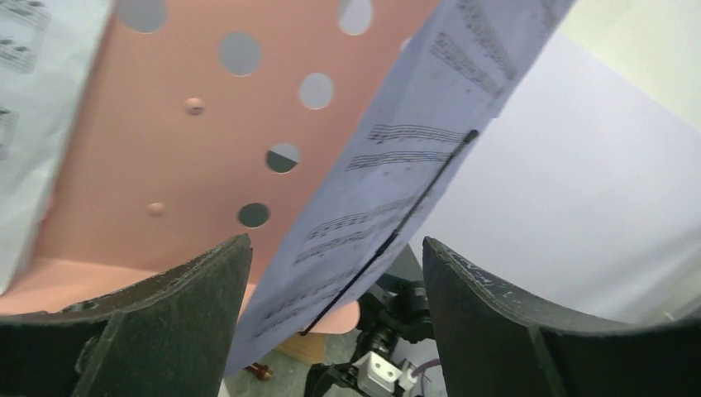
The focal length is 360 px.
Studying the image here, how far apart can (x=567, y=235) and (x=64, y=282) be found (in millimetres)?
898

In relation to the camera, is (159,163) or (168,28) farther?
(159,163)

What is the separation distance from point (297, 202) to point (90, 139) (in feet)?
0.37

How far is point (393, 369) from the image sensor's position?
469mm

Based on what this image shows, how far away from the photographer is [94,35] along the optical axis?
141 mm

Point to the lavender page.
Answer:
(398,165)

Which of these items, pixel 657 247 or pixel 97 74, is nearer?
pixel 97 74

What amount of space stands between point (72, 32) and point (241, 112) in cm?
7.3

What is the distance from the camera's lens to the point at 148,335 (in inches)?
2.90

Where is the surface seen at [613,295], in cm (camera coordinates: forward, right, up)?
(80.0, 59.9, -21.5)

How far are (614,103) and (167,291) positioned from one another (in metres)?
0.90

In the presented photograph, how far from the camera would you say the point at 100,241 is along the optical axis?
19.7 cm

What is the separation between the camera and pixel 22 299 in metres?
0.17

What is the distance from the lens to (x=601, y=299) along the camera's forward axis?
2.656ft

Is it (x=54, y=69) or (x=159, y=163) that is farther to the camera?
(x=159, y=163)

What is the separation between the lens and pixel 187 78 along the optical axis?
16.6 centimetres

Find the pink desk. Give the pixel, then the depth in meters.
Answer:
(165,124), 0.174 meters

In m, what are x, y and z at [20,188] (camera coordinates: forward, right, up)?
(0.156, -0.145, 0.005)

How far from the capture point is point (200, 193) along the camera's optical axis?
20.2 centimetres
